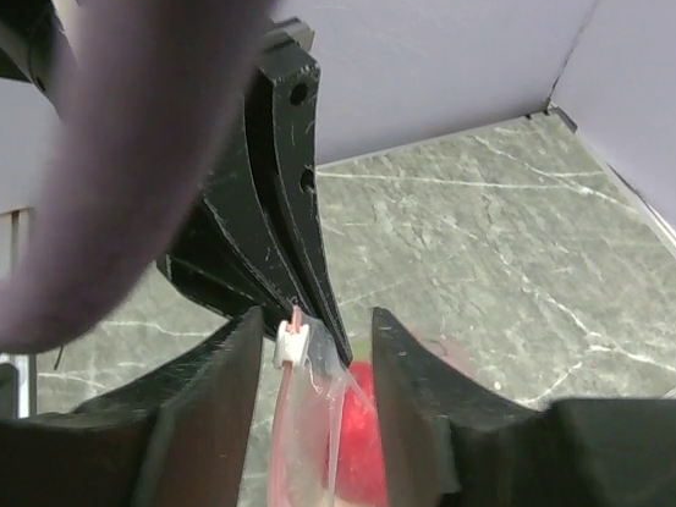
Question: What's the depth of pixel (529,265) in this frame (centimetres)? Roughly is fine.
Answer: Approximately 55 centimetres

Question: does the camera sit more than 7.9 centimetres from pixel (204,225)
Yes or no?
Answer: Yes

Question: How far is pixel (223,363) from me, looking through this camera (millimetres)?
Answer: Approximately 98 millimetres

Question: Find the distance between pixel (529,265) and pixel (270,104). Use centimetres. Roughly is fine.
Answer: Approximately 47 centimetres

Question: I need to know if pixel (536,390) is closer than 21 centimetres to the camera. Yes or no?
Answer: No

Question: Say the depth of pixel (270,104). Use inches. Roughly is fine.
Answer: Approximately 6 inches

